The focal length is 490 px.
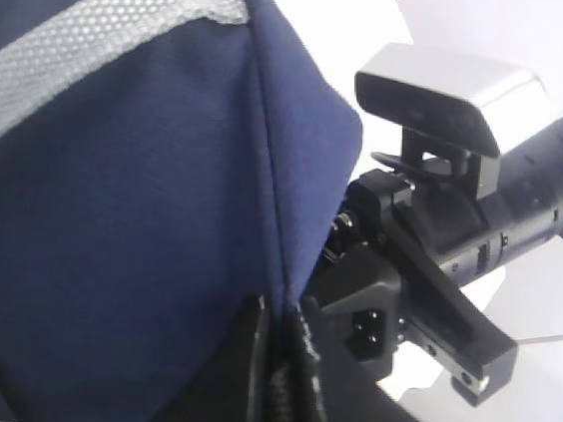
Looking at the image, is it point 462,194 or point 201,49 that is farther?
point 462,194

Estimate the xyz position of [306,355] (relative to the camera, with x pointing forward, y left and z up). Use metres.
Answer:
(0.089, -0.005, -0.026)

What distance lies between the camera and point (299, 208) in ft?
0.362

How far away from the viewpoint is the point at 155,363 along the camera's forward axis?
126mm

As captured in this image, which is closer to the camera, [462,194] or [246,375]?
[246,375]

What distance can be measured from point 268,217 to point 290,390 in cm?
3.7

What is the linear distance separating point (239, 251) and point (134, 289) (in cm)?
2.9

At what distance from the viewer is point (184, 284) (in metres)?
0.122

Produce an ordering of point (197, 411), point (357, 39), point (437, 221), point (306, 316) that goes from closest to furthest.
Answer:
point (197, 411) < point (306, 316) < point (437, 221) < point (357, 39)

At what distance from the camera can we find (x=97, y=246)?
121 millimetres

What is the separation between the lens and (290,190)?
0.361 feet

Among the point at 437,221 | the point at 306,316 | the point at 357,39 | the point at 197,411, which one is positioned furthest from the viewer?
the point at 357,39

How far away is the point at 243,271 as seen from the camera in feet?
0.385

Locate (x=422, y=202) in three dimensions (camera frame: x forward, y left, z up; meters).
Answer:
(0.230, -0.065, 0.004)

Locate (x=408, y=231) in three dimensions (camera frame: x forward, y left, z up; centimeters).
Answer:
(22.0, -5.7, -0.9)

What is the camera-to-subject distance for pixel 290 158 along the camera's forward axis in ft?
0.363

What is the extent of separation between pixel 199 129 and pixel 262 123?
0.016m

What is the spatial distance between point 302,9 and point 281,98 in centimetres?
58.3

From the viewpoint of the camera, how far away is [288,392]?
3.78 inches

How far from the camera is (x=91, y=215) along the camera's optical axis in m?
0.120

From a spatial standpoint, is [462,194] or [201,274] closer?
[201,274]

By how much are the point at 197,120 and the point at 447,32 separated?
0.797 meters

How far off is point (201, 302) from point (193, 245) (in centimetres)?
1.5
